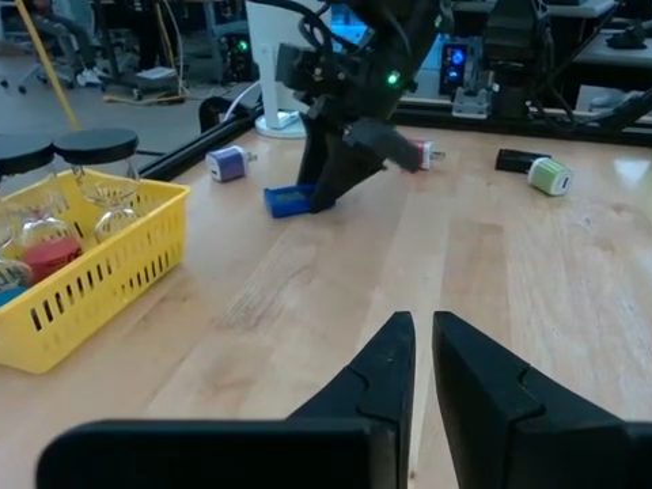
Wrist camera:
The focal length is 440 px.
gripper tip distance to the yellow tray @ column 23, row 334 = 22 cm
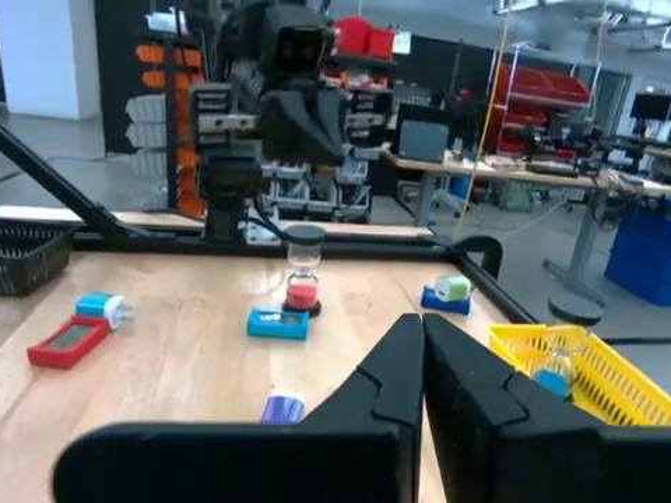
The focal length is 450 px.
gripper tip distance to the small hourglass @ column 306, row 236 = 41 cm
